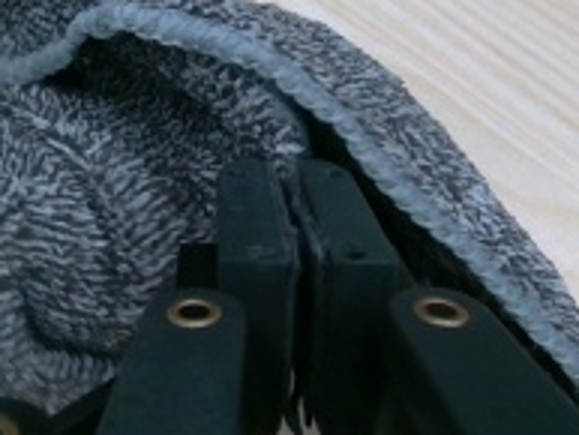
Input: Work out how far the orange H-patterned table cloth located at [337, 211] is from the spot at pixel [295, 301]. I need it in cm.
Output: The camera can't see the orange H-patterned table cloth from here.
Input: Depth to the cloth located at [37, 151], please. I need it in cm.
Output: 9 centimetres
